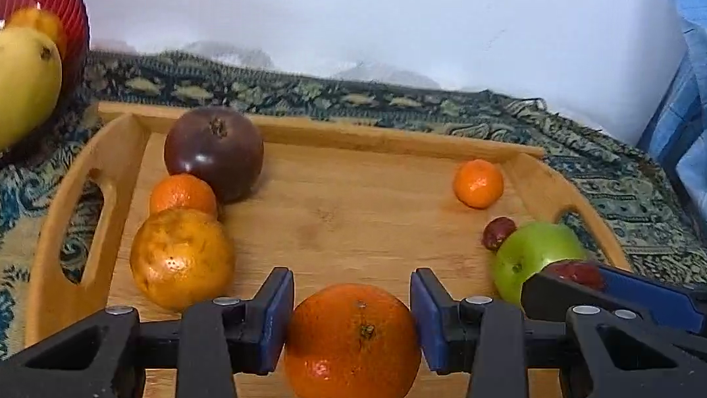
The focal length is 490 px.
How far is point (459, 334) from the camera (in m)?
0.10
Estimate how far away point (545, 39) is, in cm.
60.2
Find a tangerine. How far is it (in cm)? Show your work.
Position in the image: (479, 180)
Opposite edges: (456, 172), (501, 195)
Size in pixels = √((501 - 456)² + (195 - 172)²) = 51 px
Actual size ≈ 3.8 cm
Distance = focal length · actual size / size in pixels = 490 · 3.8 / 51 = 36.5 cm
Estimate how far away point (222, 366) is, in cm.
7.5
